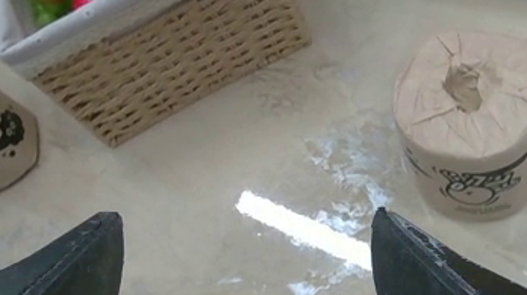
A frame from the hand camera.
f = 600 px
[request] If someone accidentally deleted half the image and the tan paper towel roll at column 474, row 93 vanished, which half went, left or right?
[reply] right
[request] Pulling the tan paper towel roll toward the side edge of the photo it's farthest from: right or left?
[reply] left
